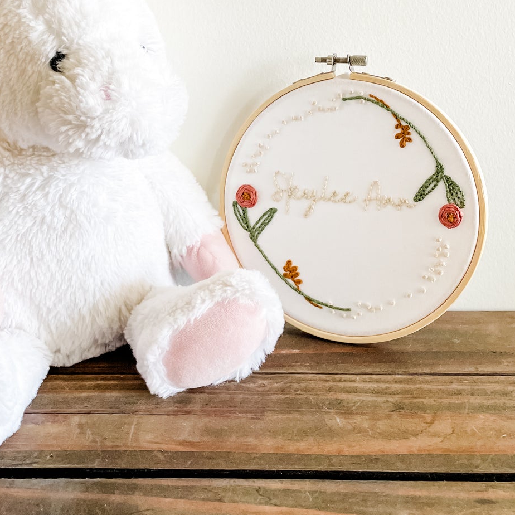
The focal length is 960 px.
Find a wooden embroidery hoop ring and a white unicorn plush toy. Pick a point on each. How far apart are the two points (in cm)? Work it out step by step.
Wooden embroidery hoop ring: pixel (466, 156), depth ~ 55.6 cm
White unicorn plush toy: pixel (50, 215), depth ~ 54.0 cm
Difference in the image plane ~ 24.1 cm
Depth difference = 55.6 - 54.0 = 1.6 cm
Straight-line distance = sqrt(difference in the image plane**2 + depth difference**2) = sqrt(24.1**2 + 1.6**2) = 24.2 cm
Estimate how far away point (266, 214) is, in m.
0.59
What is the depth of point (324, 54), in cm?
59.5
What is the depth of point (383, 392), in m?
0.53
